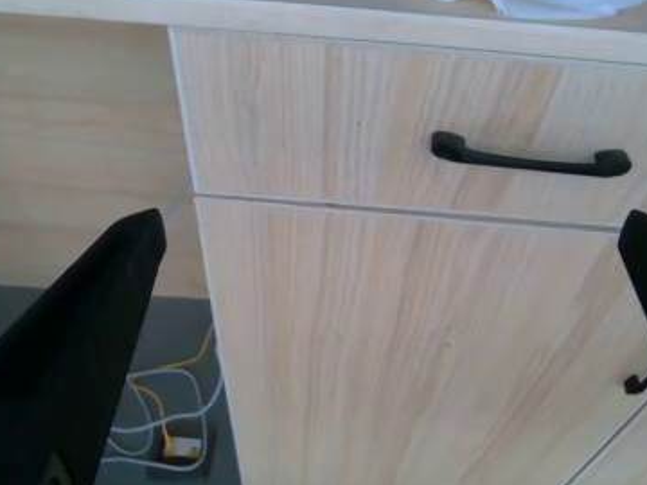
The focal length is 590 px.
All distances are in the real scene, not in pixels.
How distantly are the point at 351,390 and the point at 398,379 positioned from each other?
2.13 inches

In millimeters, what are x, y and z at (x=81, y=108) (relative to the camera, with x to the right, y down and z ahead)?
(-384, -213, 986)

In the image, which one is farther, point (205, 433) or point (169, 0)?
point (205, 433)

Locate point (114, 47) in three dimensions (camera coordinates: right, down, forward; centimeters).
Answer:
(-30.3, -28.3, 89.9)

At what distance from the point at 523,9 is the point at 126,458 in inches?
42.31

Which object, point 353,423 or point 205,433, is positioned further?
point 205,433

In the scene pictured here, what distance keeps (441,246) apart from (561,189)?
0.097 metres

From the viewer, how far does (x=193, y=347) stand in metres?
1.259

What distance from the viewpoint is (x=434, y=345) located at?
0.559 meters

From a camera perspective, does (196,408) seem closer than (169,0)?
No

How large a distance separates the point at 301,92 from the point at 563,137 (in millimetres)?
166

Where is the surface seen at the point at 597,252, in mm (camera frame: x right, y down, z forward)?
(209, 8, 449)

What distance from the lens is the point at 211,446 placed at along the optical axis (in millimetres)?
1144

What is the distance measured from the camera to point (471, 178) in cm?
40.2

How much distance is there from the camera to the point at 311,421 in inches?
27.27

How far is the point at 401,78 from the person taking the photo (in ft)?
1.142

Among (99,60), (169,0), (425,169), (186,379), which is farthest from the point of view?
(186,379)

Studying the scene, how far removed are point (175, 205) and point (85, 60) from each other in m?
0.303

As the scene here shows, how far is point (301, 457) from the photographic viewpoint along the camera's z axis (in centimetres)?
77.4

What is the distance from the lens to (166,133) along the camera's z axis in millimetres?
1010

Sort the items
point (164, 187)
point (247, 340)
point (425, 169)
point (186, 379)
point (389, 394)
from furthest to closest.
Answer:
point (186, 379), point (164, 187), point (389, 394), point (247, 340), point (425, 169)

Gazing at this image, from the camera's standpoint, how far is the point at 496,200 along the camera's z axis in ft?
1.362

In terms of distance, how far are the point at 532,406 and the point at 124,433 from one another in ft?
2.665
